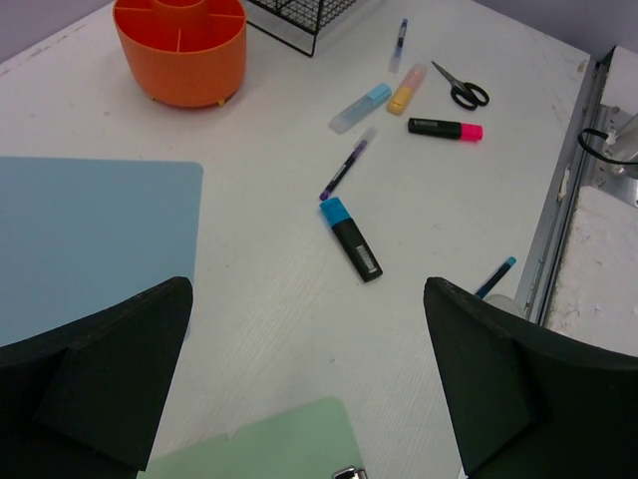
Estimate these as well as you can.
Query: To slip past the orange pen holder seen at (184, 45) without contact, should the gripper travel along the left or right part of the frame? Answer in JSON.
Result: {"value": "right"}
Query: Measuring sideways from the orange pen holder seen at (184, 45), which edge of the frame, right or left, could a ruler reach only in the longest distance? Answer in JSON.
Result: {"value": "right"}
